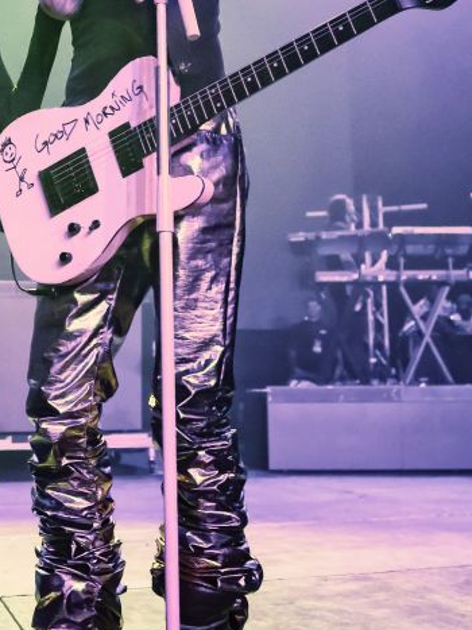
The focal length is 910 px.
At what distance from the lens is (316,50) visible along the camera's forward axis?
181cm

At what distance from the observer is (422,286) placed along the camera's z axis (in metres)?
8.98

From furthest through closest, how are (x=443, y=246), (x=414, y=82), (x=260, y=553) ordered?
(x=414, y=82), (x=443, y=246), (x=260, y=553)

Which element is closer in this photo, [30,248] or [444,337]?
[30,248]

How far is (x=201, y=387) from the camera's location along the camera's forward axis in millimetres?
1857

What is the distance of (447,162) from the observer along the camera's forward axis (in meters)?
9.87

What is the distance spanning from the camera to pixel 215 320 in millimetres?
1866

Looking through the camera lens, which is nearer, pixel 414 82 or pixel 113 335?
pixel 113 335

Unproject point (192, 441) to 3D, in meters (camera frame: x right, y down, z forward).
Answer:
(-0.09, 0.25, 1.87)

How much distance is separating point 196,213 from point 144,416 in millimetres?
5321

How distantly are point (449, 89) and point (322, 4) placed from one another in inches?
67.1

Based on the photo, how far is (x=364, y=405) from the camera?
702 cm

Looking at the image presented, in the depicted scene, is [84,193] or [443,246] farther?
[443,246]

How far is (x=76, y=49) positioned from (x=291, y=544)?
8.74 ft

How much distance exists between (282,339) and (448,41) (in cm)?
381

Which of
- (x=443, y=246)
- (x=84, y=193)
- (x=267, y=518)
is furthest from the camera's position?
(x=443, y=246)

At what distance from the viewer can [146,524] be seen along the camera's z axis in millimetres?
4570

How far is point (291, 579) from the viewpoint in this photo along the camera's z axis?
3339 millimetres

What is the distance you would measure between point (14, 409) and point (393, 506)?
275cm

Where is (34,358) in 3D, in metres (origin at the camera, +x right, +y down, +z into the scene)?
(-0.42, 0.09, 1.88)

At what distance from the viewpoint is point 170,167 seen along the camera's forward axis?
5.97 feet

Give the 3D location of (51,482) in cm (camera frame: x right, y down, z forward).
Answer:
(-37, 33, 186)

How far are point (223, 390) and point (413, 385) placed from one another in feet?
18.4
